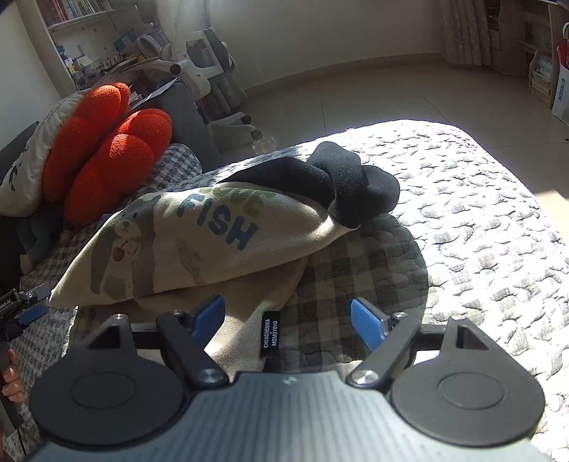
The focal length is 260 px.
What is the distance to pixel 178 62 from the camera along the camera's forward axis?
87.8 cm

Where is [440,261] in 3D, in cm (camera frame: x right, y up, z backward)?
(12.3, -2.1, -18.8)

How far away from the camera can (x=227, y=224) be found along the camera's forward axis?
0.618ft

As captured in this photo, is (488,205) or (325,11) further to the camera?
(325,11)

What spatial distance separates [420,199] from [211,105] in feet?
6.30

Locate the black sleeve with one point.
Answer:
(338, 181)

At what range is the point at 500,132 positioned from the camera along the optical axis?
837 mm

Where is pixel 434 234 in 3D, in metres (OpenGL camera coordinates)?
(0.128, 0.001, -0.205)

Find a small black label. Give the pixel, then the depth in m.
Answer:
[270,337], 0.189 m

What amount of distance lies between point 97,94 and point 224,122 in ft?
3.56

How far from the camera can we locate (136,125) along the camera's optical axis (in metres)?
0.49

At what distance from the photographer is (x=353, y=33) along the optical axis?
1.54 m

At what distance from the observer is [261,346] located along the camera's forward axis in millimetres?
185

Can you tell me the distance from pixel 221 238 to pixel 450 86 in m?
1.76

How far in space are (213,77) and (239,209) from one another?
1208 millimetres

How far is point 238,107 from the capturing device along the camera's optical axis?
1.89 meters

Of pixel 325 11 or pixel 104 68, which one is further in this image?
pixel 325 11

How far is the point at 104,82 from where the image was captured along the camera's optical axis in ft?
2.90

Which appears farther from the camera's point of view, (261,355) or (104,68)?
(104,68)
